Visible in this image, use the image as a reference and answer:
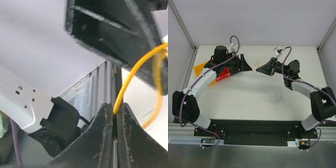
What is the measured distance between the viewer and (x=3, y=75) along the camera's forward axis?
504mm

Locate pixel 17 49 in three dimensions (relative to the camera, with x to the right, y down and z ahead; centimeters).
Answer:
(-17.9, -9.5, 86.7)

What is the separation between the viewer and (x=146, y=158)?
82 mm

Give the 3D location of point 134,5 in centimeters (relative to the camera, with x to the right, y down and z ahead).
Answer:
(2.8, -4.4, 17.1)

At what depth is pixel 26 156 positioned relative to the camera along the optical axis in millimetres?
872

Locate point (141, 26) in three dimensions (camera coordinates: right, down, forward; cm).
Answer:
(3.3, -3.3, 17.2)

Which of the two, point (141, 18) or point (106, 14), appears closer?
point (141, 18)

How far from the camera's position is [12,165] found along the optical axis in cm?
88.6

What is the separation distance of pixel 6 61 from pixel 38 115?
407 millimetres

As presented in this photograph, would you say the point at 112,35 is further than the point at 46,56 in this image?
No

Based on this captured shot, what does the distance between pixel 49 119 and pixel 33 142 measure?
36.6 centimetres

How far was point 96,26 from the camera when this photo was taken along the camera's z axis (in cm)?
20.9

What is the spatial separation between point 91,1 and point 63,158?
0.450ft

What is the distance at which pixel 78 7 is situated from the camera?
200mm

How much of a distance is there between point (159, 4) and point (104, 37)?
0.246 ft

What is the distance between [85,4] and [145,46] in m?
0.052

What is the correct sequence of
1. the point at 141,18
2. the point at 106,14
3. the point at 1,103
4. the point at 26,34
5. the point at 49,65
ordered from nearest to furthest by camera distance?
the point at 141,18 → the point at 106,14 → the point at 1,103 → the point at 26,34 → the point at 49,65

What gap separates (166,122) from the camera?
0.540 metres

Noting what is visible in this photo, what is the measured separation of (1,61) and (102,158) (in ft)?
2.788

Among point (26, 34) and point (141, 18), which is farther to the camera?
point (26, 34)

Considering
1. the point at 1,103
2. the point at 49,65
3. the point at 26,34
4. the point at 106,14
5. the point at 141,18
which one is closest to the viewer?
the point at 141,18

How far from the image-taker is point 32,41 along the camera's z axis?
0.850m

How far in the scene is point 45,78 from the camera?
927 millimetres
